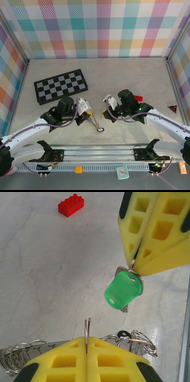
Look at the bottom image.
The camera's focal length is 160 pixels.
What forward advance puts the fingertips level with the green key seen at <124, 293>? about 28 mm
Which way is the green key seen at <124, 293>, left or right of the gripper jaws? right
